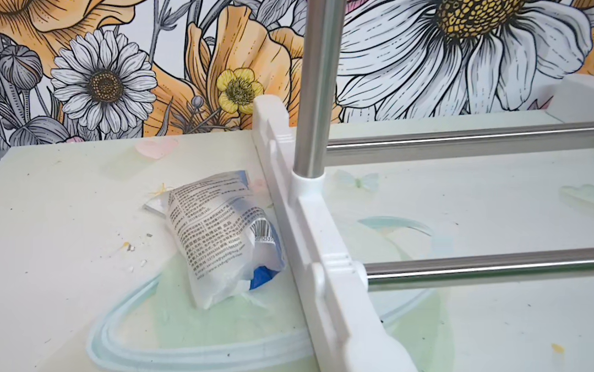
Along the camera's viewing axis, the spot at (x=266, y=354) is 22.6 centimeters out.
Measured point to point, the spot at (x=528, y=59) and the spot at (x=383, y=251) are 37.2 centimeters apart.
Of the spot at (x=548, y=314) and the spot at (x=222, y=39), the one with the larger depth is the spot at (x=222, y=39).
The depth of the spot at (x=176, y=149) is 42.5 centimeters.
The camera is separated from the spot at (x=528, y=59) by 55.2 centimeters.
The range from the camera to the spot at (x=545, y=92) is 58.6 centimeters.
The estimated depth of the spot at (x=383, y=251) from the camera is 31.9 centimeters.
